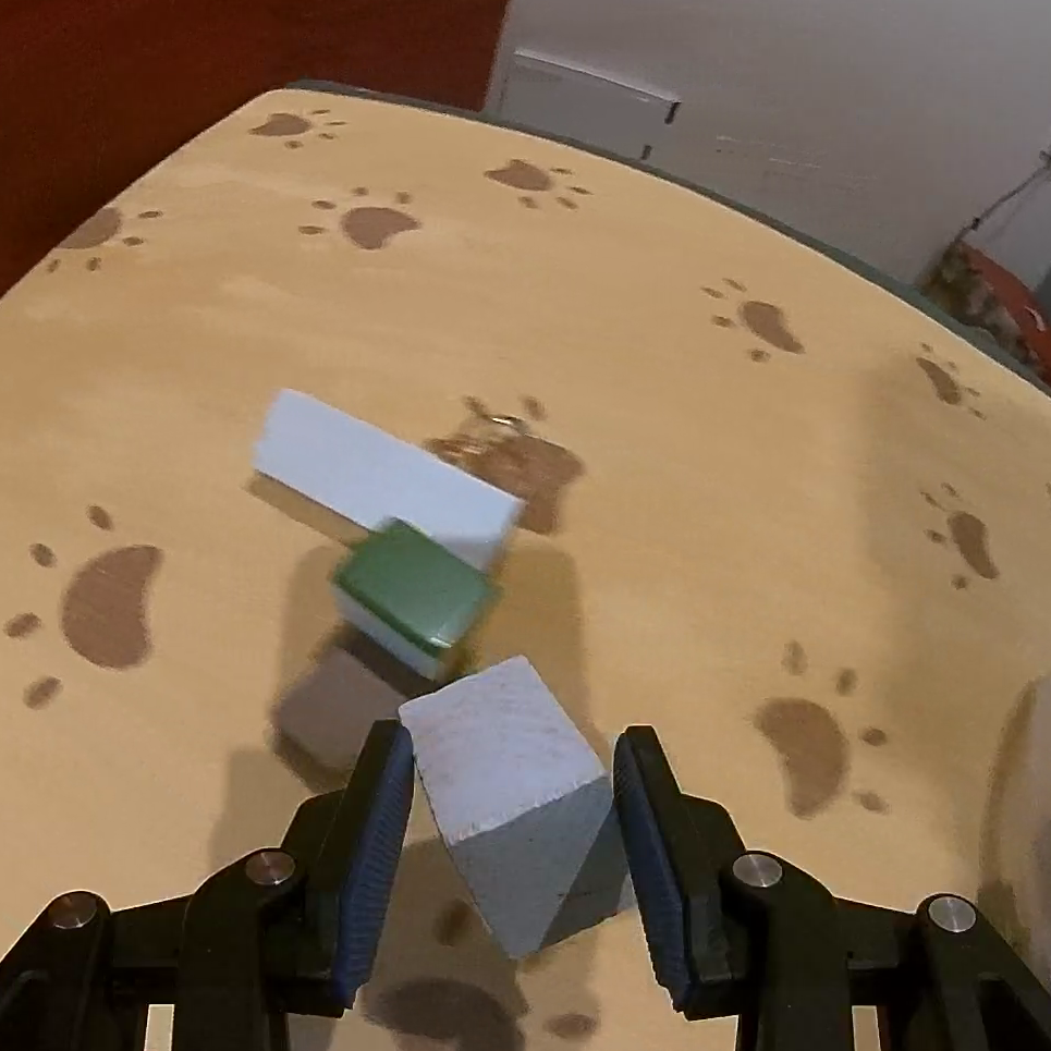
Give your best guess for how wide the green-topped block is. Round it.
0.04 m
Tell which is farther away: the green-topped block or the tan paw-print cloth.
the tan paw-print cloth
